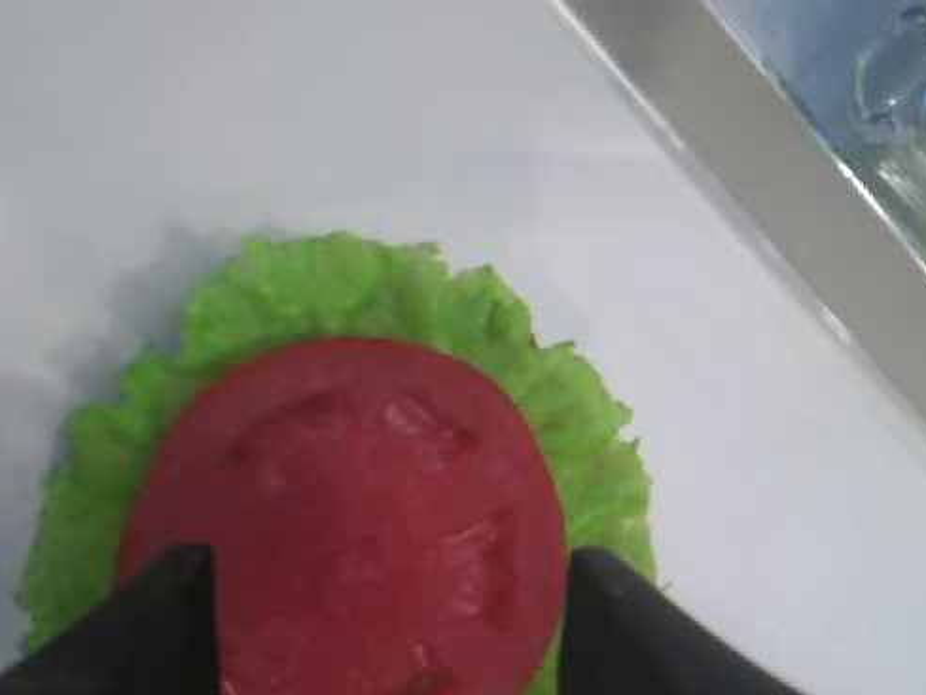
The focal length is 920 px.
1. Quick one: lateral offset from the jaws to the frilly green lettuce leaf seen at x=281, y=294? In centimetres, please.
From here, 2.0 cm to the left.
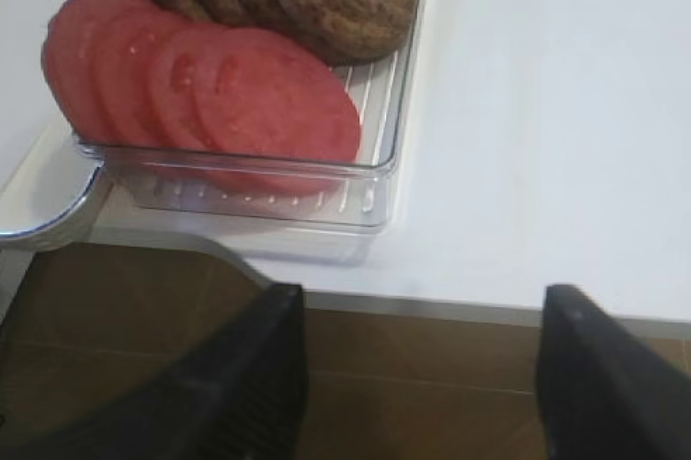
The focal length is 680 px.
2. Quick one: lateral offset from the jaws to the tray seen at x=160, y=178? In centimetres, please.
From here, 11.4 cm to the left.
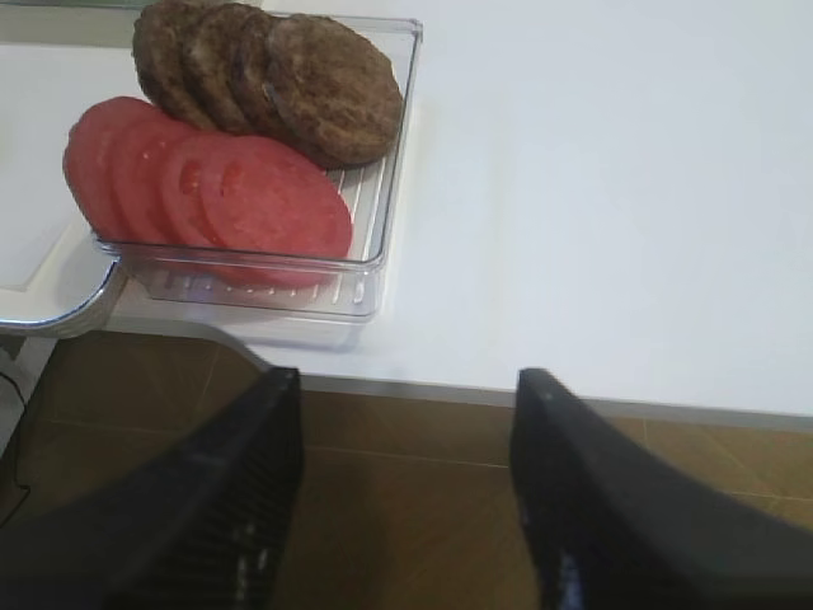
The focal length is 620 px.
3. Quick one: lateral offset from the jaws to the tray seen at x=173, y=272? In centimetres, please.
From here, 11.2 cm to the left.
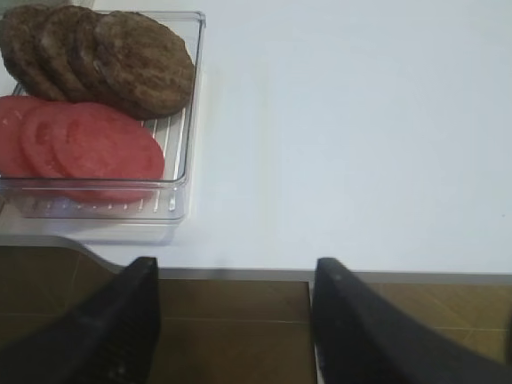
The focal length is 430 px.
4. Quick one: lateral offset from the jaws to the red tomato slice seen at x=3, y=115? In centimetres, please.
From here, 15.3 cm to the left.
